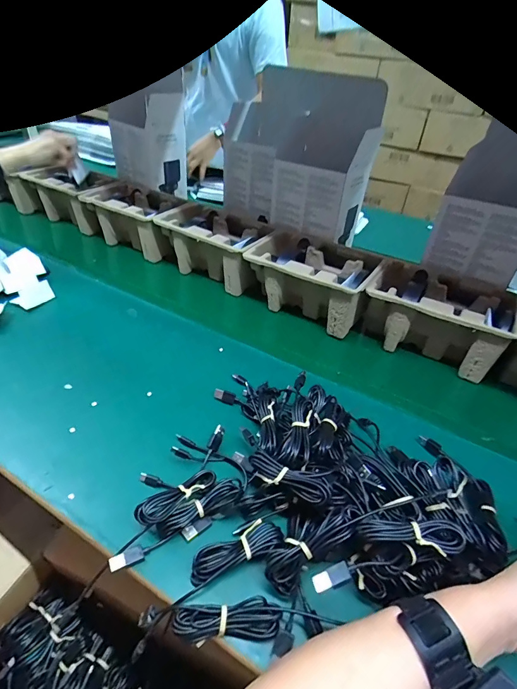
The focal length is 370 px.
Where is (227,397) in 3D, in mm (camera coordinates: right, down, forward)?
(-43, 75, 516)

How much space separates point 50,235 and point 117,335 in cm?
59.5

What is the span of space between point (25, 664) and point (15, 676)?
1.8 centimetres

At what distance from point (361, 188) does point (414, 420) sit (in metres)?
0.458

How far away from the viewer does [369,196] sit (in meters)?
2.097

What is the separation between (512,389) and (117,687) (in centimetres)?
73.2

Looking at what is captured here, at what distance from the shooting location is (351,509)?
1.200 feet

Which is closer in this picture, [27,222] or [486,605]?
[486,605]

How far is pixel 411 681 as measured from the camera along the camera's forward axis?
0.851 feet

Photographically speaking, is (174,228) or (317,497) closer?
(317,497)

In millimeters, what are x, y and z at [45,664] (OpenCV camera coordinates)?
(-296, 443, 512)

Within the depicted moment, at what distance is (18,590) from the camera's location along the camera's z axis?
1.817ft

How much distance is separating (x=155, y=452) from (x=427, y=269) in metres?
0.571

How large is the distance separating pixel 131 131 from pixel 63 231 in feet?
1.094

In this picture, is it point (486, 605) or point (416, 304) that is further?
point (416, 304)

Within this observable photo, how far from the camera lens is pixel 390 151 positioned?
1.894 metres

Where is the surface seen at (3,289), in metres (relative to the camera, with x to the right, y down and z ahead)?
(-0.456, -0.099, 0.659)

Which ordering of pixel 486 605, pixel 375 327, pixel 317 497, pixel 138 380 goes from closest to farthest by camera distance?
1. pixel 486 605
2. pixel 317 497
3. pixel 138 380
4. pixel 375 327

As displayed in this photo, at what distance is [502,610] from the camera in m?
0.277

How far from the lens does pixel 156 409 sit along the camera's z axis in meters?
0.509

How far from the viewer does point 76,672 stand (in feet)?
1.665

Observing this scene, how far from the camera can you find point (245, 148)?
0.794 m

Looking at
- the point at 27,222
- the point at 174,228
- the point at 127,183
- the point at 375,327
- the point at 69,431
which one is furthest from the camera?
the point at 27,222
